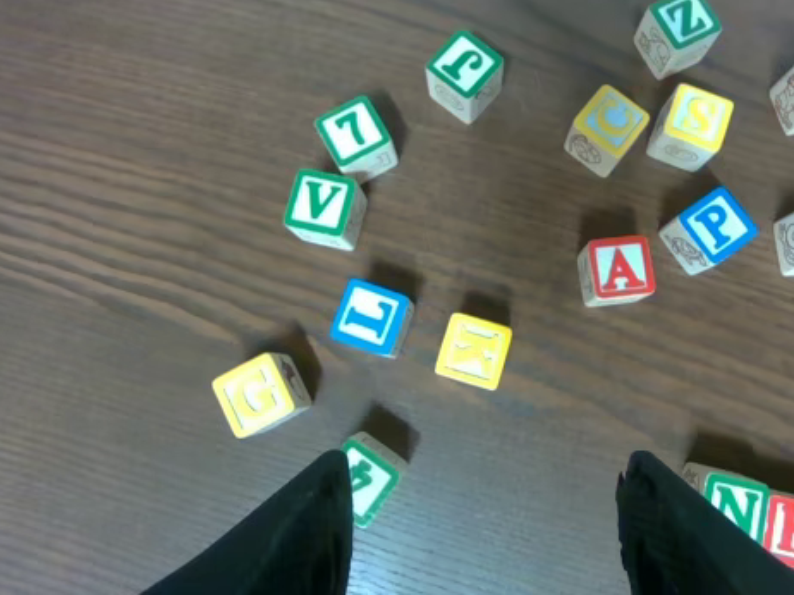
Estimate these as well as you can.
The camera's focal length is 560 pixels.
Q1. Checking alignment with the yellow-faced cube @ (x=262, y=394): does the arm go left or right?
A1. Should be left.

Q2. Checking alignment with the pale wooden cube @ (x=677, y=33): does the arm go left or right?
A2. Should be right.

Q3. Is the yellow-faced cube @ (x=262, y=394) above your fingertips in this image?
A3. Yes.

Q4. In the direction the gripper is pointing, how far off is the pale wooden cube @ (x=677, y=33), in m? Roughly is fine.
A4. Still 0.25 m.

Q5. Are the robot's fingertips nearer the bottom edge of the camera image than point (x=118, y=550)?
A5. No.

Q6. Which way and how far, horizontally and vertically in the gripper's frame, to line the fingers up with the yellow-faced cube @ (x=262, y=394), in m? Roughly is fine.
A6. The gripper should go 0.10 m left and 0.09 m down.

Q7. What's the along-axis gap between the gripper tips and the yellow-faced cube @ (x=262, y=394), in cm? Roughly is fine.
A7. Around 14 cm forward.

